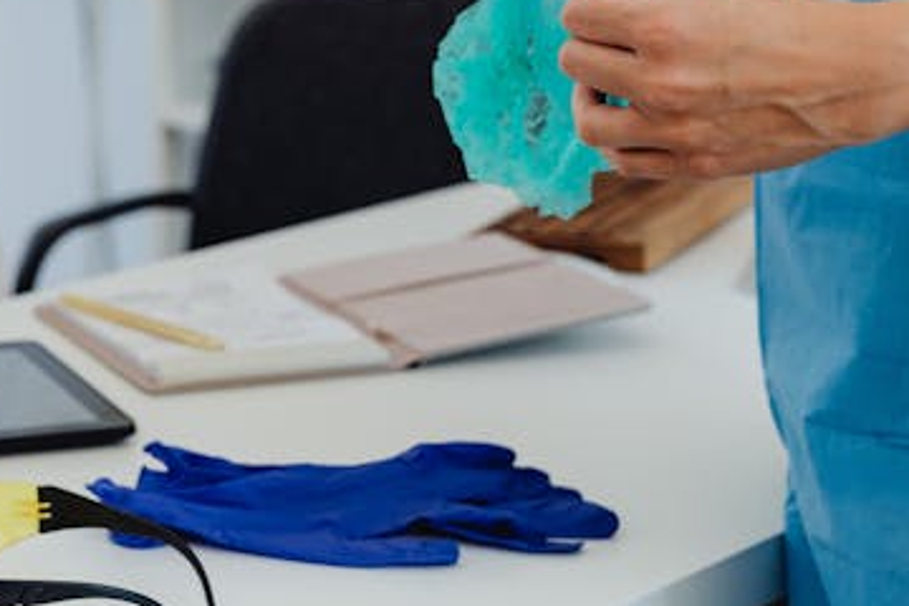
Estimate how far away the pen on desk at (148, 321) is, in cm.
170.9
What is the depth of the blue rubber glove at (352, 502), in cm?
136.3
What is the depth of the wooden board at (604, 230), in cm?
193.4
